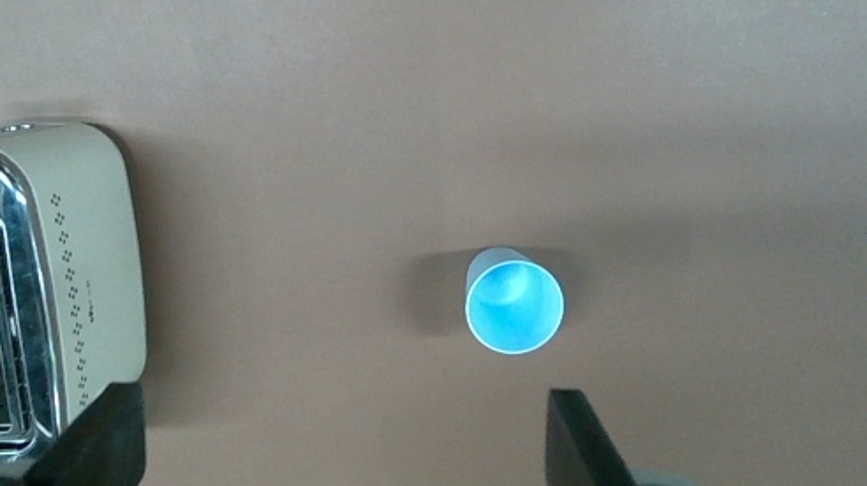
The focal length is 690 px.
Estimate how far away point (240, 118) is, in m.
0.602
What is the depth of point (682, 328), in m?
0.629
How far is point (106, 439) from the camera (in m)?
0.131
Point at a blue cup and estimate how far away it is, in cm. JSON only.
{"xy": [515, 301], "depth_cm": 60.4}
